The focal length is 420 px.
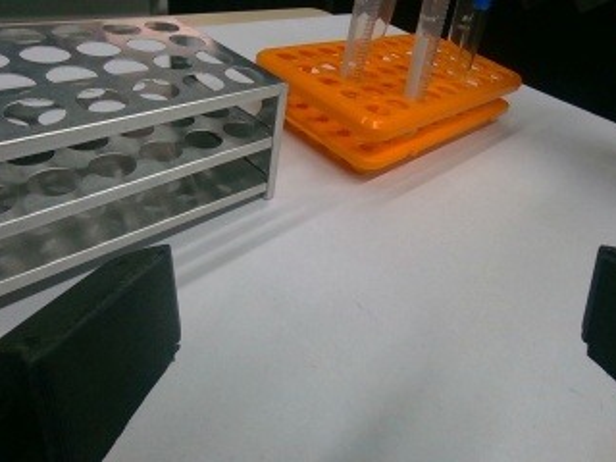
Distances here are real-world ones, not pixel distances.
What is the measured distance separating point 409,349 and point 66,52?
0.673 feet

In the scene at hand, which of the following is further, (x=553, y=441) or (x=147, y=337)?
(x=553, y=441)

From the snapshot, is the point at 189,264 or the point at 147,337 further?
the point at 189,264

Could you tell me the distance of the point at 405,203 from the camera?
282 mm

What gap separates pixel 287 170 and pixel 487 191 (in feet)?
0.51

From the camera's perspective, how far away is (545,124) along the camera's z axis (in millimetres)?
442

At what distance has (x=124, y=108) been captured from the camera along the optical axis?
0.17 metres

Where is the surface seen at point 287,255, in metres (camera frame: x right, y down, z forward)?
(-0.010, 0.013, 0.227)

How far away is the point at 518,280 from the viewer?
24.2cm

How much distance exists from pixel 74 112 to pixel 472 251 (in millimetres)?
219

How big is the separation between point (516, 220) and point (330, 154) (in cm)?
14.4

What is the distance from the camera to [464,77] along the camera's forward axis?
354 millimetres

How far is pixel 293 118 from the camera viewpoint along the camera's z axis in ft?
1.00

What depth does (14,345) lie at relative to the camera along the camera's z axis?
57 millimetres

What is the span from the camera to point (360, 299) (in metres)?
0.21

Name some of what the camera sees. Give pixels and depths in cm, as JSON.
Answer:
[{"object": "orange rack", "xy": [395, 95], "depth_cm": 29.4}, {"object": "silver rack", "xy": [77, 124], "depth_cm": 15.4}]

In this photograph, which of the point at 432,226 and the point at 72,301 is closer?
the point at 72,301

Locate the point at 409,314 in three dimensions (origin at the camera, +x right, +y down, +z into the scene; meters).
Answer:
(0.052, 0.043, 0.208)
